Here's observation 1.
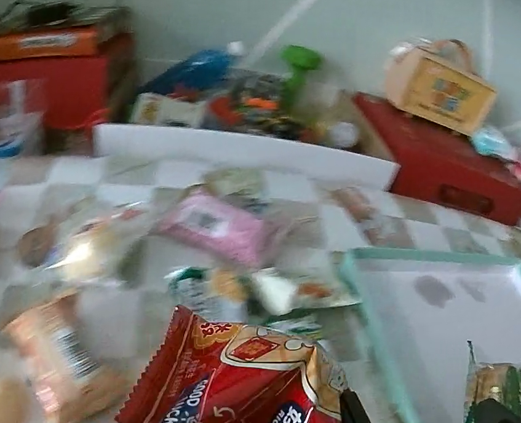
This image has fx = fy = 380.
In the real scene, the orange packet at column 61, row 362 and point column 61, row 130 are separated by 0.45 m, point to point.
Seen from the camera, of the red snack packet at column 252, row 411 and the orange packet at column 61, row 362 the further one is the orange packet.
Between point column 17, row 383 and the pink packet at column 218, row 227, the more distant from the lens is the pink packet at column 218, row 227.
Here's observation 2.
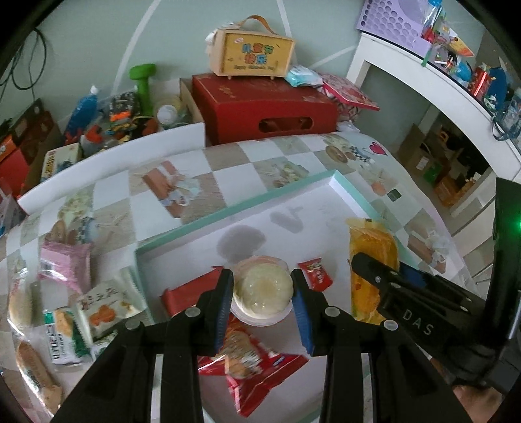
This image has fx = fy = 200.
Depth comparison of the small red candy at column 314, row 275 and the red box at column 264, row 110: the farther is the red box.
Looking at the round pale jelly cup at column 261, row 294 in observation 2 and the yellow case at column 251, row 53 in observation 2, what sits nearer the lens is the round pale jelly cup.
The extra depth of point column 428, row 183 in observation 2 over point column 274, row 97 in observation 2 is 0.90 m.
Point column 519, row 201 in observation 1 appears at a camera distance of 0.65 m.
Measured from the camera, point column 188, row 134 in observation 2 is 0.29 m away.
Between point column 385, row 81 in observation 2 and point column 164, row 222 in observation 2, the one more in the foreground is point column 164, row 222 in observation 2.
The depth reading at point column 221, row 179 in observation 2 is 0.27 m.
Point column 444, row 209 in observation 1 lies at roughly 0.53 m from the camera.
